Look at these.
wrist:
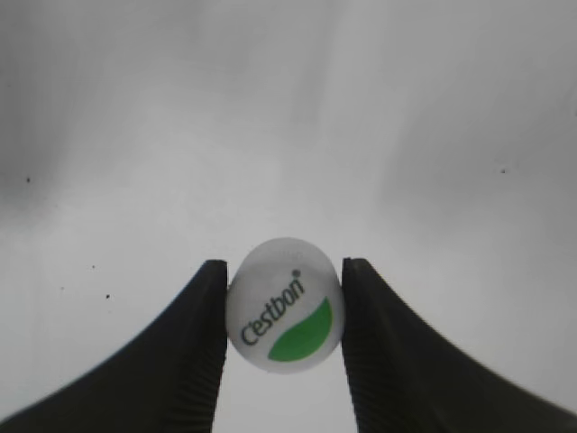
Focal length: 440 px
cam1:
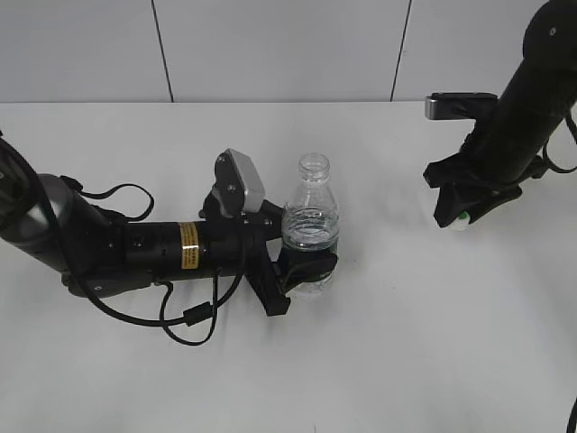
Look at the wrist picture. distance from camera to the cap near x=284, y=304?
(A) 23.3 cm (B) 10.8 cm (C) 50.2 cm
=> (B)
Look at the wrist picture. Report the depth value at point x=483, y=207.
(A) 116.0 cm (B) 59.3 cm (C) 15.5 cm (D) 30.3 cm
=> (C)
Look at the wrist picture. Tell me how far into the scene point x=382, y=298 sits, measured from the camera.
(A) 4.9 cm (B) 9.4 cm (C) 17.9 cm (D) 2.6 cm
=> (B)
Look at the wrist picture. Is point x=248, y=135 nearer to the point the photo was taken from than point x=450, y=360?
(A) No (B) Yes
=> (A)
